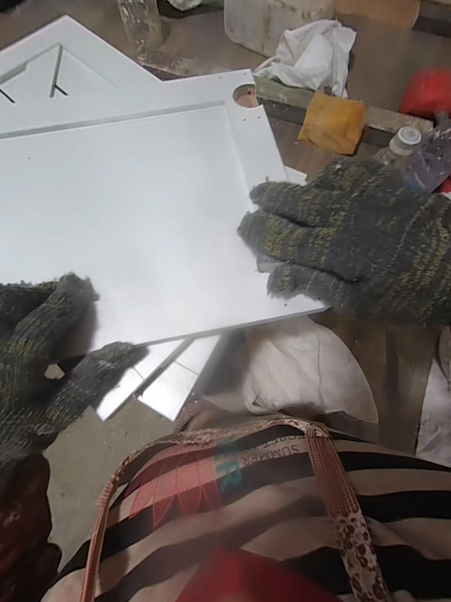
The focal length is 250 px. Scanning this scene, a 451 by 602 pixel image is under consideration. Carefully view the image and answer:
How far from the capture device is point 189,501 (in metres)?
0.204

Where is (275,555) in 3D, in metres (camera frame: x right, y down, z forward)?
(0.030, 0.153, 0.150)

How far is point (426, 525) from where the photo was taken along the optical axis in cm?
14.1

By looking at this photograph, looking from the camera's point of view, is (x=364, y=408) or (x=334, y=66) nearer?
(x=364, y=408)

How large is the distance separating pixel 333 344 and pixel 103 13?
104.0 cm

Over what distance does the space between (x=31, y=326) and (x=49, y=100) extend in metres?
0.299

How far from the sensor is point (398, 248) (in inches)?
4.93

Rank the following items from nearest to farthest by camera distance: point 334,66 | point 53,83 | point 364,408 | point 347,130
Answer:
point 53,83
point 364,408
point 347,130
point 334,66

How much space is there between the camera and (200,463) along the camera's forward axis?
218 mm

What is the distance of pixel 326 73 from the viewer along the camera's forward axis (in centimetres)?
50.8

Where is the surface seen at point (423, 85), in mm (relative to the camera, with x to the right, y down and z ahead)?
(393, -428, 494)

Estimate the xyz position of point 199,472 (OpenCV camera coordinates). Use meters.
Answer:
(-0.022, 0.147, 0.213)

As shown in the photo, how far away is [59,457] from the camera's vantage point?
44.87 inches

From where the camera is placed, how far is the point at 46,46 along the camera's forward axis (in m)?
0.307

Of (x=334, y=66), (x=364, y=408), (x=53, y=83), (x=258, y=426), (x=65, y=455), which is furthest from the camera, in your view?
(x=65, y=455)

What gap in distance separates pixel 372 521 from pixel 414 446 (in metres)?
0.315

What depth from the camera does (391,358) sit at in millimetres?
408

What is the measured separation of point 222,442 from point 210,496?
0.046m

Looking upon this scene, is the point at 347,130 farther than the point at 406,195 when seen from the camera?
Yes

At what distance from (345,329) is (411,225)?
315 mm

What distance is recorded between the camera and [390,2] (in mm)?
703

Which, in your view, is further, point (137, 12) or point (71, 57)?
point (137, 12)

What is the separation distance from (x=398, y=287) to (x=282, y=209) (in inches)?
3.42
